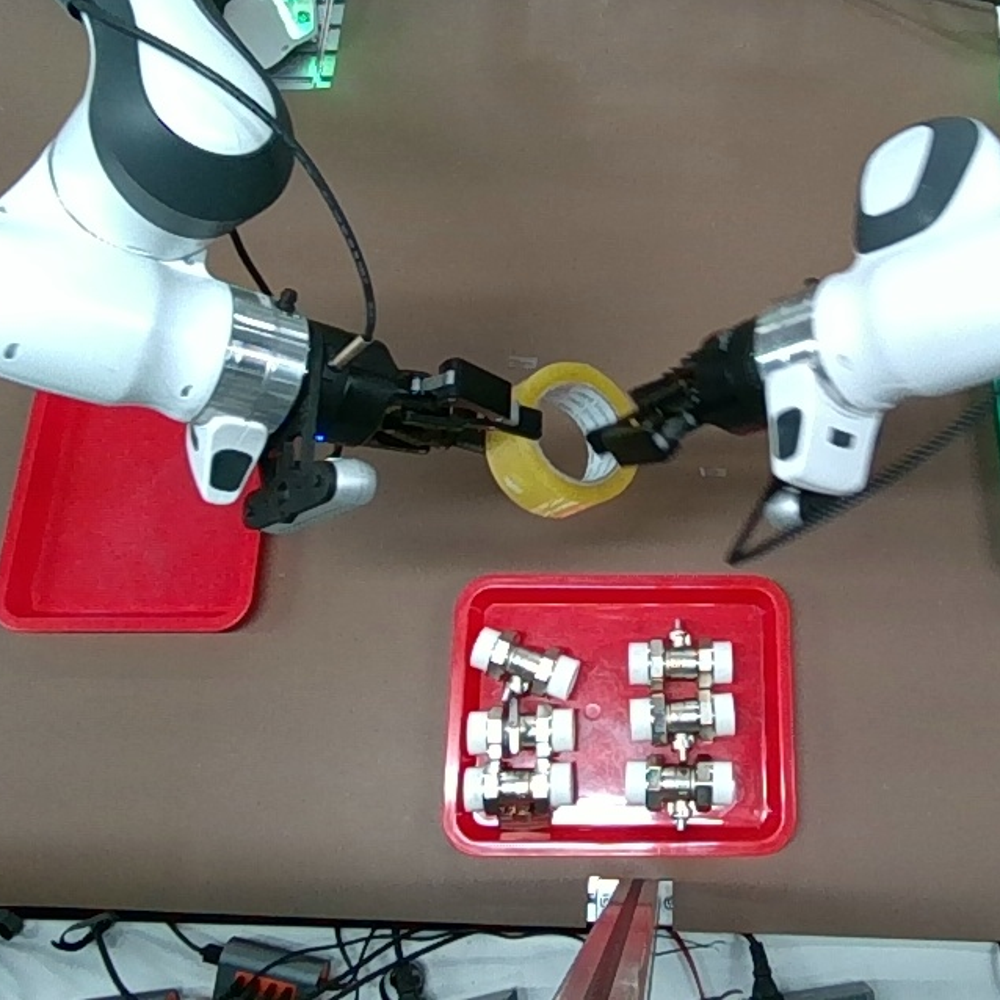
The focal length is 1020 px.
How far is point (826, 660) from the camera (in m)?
1.043
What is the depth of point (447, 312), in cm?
117.0
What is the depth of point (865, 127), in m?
1.243
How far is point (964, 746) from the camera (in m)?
1.014
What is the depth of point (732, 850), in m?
0.963
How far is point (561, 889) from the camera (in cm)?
97.1
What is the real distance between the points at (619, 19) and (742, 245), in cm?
34.9
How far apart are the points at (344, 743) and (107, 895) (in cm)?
25.1
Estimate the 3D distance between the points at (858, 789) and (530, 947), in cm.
34.6
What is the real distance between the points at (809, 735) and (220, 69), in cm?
78.6
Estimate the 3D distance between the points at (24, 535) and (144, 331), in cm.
66.1
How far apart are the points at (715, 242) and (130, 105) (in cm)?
77.2
